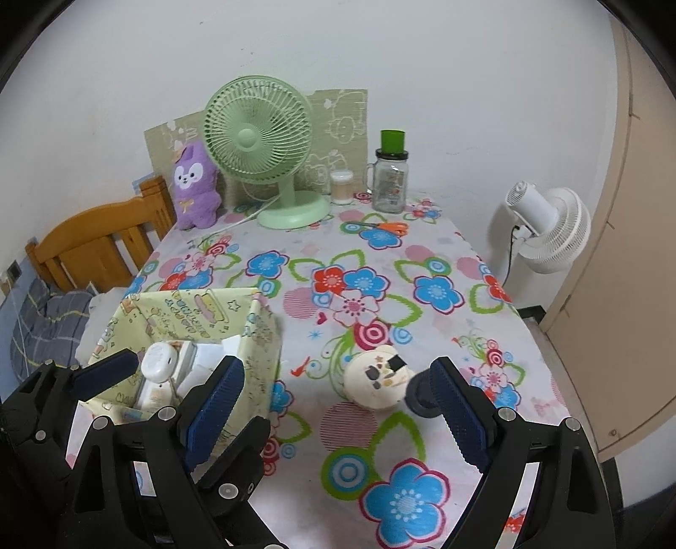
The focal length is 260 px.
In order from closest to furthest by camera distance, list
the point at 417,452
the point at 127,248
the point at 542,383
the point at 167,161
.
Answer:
the point at 417,452 < the point at 542,383 < the point at 167,161 < the point at 127,248

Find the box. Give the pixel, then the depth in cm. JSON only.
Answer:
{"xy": [262, 338], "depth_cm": 24.2}

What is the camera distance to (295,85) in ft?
1.531

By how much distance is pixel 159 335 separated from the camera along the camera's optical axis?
0.300 meters

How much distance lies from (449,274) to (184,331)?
1.327ft

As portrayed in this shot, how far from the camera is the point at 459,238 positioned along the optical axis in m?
0.484

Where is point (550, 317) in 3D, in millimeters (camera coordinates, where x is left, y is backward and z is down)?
(-1154, -1043, 151)

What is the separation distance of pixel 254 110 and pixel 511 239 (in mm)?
718

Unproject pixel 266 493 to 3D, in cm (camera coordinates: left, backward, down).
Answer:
(6.6, -18.6, 19.5)

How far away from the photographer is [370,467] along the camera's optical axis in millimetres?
205

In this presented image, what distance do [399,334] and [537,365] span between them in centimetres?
20.3

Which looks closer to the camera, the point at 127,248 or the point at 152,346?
the point at 152,346

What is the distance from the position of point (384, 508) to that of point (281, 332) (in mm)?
246

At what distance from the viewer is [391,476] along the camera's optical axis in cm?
19.6

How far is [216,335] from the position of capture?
0.290 meters

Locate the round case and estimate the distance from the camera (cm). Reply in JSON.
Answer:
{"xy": [376, 380], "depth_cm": 26.8}

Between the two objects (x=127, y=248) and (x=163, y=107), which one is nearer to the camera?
(x=163, y=107)

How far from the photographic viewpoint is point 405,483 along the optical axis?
18.9 centimetres

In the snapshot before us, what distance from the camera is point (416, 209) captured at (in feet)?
1.907
